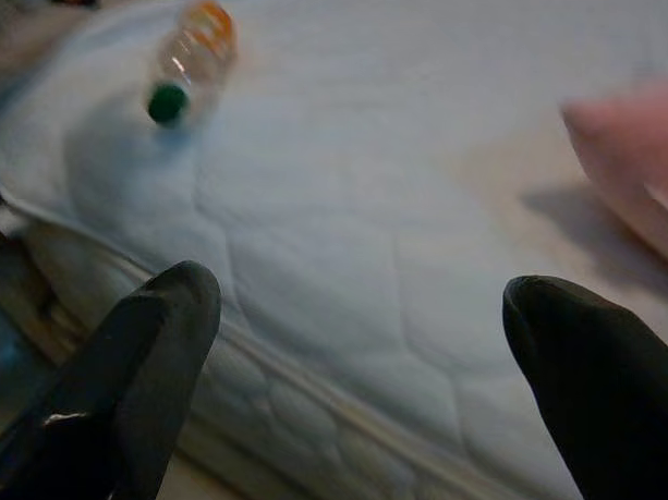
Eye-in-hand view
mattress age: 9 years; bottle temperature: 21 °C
### Tell me the distance from the camera to the green cap at [168, 100]. (in millimetres) Leave out the unit.
363

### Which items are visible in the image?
A plastic bottle, a mattress, a pink object and two gripper fingers.

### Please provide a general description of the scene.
The photo shows the corner of a white quilted mattress, seen between two dark gripper fingers. A clear plastic bottle with a green cap and an orange label lies on the mattress, and part of a pink object is visible at the right edge. The image is somewhat blurry and dimly lit.

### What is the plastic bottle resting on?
The white quilted mattress.

### dist point [162, 288] to the green cap at [168, 100] in millimetres? Leave out the unit.
327

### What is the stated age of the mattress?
9 years

### Of point [195, 254] and point [469, 458], which has the smaller depth?
point [469, 458]

### From where the camera sits, does point [162, 288] lie nearer than point [223, 350]? True or false?
true

